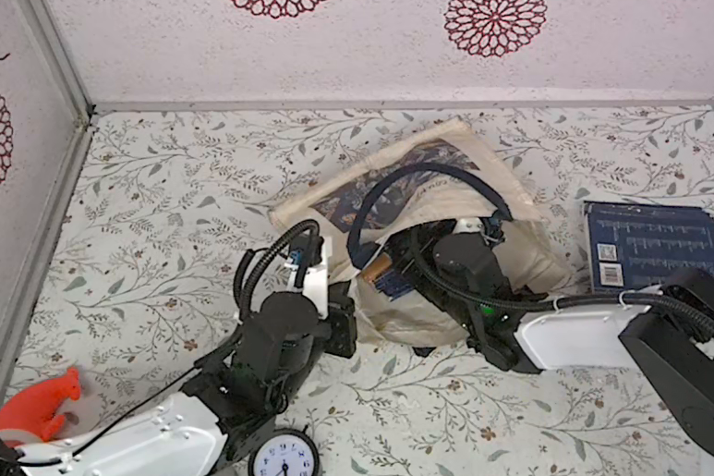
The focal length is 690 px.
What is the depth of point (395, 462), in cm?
84.7
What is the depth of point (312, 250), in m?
0.722
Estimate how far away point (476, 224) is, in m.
0.872
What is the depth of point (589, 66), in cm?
122.3
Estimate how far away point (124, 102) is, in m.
1.270
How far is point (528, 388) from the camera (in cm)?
90.9
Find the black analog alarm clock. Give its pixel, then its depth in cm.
(284, 465), 81.6 cm
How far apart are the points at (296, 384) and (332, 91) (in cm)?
67.2
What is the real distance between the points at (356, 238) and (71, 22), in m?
0.667
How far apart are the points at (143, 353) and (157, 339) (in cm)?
2.5
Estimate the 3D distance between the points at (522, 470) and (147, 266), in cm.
59.9
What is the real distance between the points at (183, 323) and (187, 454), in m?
0.419
